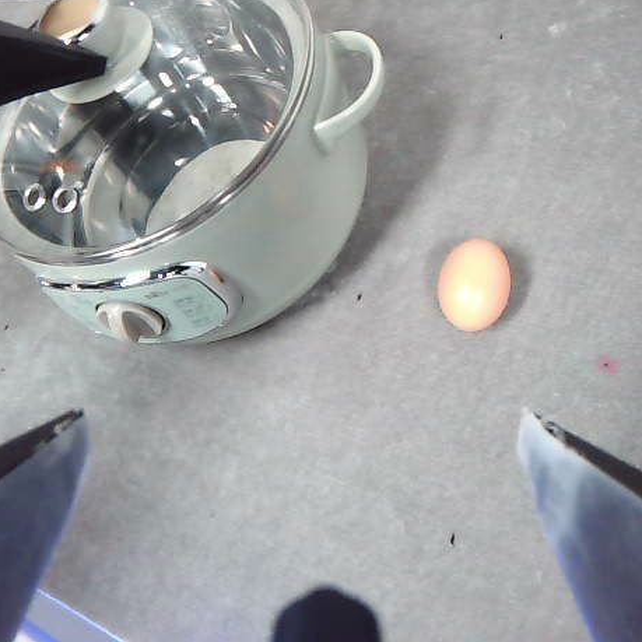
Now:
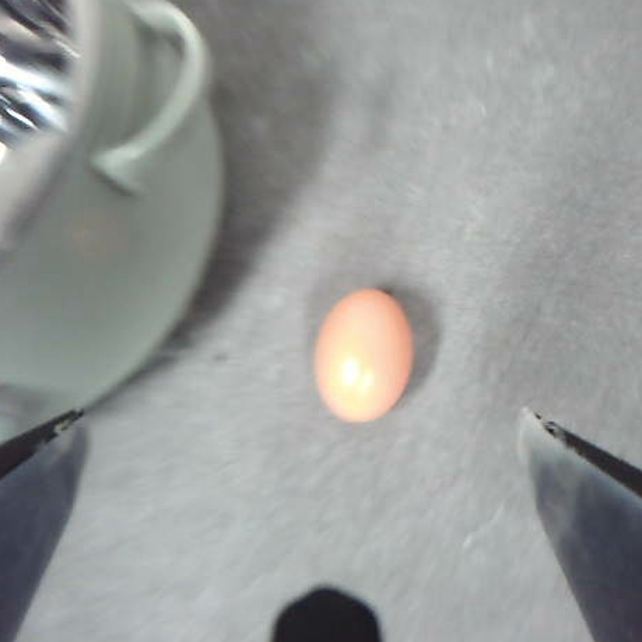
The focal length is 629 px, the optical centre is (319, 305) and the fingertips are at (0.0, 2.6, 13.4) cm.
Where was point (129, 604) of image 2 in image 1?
[292, 463]
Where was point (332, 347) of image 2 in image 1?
[452, 276]
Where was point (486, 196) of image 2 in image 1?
[565, 184]
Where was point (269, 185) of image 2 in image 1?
[397, 178]
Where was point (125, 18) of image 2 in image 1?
[328, 43]
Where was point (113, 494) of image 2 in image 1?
[279, 388]
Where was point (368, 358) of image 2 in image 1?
[478, 285]
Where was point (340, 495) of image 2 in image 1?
[453, 389]
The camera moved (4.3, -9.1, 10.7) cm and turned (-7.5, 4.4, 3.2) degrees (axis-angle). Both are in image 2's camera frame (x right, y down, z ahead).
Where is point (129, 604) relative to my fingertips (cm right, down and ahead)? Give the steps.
In image 1: (292, 463)
Lens distortion: small
Without the rotation = (292, 463) rotated by (7.5, -4.4, -3.2) degrees = (251, 381)
Parallax in y = 381 - 604 = -223 px
Pixels from centre = 381 - 305 = 76 px
Depth = (focal length × move down - pixels from centre × move ahead) / parallax = (629 × (-9.1) - 76 × 10.7) / (-223) = (-5723.9 - 813.2) / (-223) = -6537.1 / (-223) = 29.3 cm
Right of the camera = (x - centre x) × depth / focal length = (129 - 319) × 29.3 / 629 = -8.9 cm
Down from the camera = (y - centre y) × depth / focal length = (604 - 305) × 29.3 / 629 = 13.9 cm
Offset = (right, down, depth) - fingertips = (-8.9, 13.9, 29.3) - (0.0, 2.6, 13.4) = (-8.9, 11.3, 15.9) cm
Would closing now pinch that exact spot? no
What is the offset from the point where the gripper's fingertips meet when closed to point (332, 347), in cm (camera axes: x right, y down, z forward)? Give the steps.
In image 1: (452, 276)
Lens distortion: small
Without the rotation = (452, 276) rotated by (7.5, -4.4, -3.2) degrees = (400, 187)
Parallax in y = 187 - 347 = -160 px
Pixels from centre = 187 - 305 = -118 px
Depth = (focal length × move down - pixels from centre × move ahead) / parallax = (629 × (-9.1) - (-118) × 10.7) / (-160) = (-5723.9 - (-1262.6)) / (-160) = -4461.3 / (-160) = 27.9 cm
Right of the camera = (x - centre x) × depth / focal length = (332 - 319) × 27.9 / 629 = 0.6 cm
Down from the camera = (y - centre y) × depth / focal length = (347 - 305) × 27.9 / 629 = 1.9 cm
Offset = (right, down, depth) - fingertips = (0.6, 1.9, 27.9) - (0.0, 2.6, 13.4) = (0.6, -0.7, 14.5) cm
Would closing now pinch that exact spot? no
